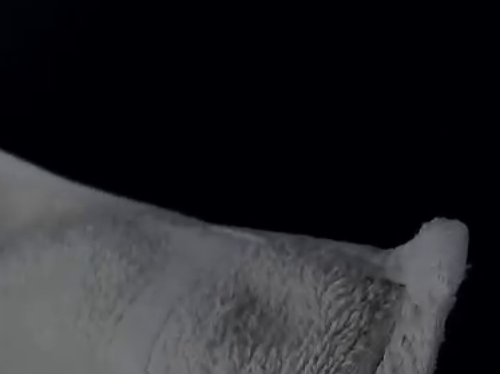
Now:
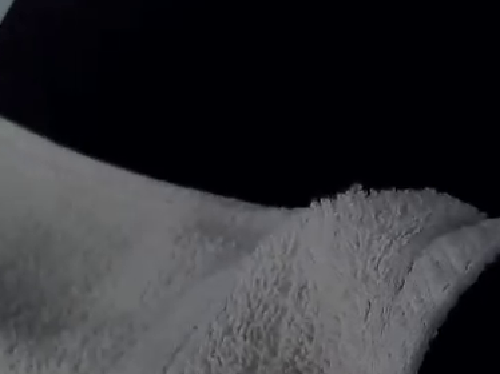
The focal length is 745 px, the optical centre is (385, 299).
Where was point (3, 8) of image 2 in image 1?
out of view
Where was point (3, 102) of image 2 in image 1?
out of view
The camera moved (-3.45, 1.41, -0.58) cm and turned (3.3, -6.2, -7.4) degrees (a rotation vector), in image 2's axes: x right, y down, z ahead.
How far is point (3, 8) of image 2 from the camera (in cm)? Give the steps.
Same point in image 1: out of view, so can't triangulate
Estimated depth ≈ 69.5 cm
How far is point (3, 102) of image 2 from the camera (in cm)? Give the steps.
Same point in image 1: out of view, so can't triangulate
Estimated depth ≈ 52.8 cm
